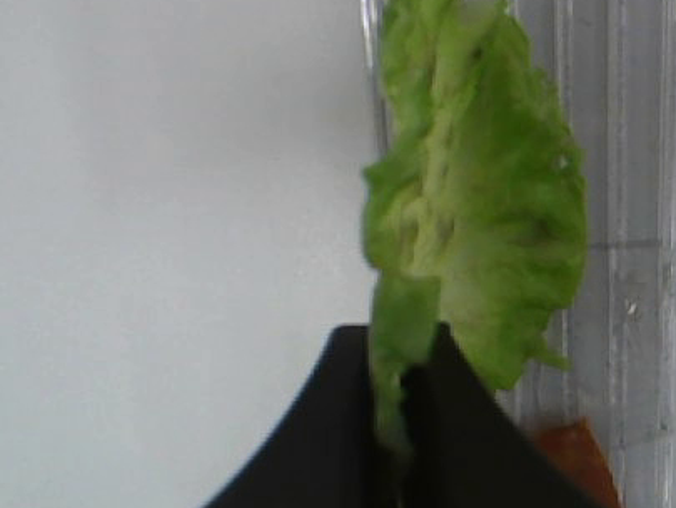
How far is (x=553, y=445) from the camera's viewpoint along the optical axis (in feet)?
0.655

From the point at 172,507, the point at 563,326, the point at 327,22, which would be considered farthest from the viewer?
the point at 172,507

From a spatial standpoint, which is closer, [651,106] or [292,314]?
[651,106]

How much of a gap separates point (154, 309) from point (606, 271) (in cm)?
10.4

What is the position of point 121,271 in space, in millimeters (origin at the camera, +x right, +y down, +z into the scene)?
(-49, 4, 193)

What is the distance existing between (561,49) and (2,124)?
0.398ft

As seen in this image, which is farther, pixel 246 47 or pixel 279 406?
pixel 279 406

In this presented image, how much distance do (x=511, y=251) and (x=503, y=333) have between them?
0.019m

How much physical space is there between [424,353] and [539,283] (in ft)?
0.264

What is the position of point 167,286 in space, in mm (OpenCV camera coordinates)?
(-39, 7, 194)

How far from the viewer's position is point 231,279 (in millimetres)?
192

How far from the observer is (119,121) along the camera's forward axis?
18.0cm

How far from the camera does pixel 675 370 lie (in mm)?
193

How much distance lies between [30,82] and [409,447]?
0.402 feet

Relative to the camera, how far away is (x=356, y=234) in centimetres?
18.6

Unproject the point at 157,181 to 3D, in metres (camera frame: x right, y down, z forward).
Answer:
(-0.040, -0.016, 0.185)

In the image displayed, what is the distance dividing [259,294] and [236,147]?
0.035 metres

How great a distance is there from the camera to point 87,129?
0.182 metres

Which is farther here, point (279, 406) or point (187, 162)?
point (279, 406)

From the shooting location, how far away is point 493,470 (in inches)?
3.20

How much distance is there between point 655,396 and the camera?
195 mm

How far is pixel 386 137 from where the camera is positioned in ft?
0.586

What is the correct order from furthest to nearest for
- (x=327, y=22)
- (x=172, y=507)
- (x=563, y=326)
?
(x=172, y=507), (x=563, y=326), (x=327, y=22)
